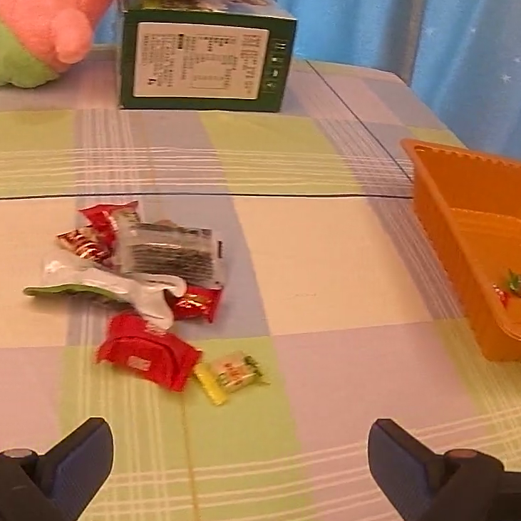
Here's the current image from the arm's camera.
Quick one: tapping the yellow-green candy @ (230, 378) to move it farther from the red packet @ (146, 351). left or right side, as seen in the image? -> left
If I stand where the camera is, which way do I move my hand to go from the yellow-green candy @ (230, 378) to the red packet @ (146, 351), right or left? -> left
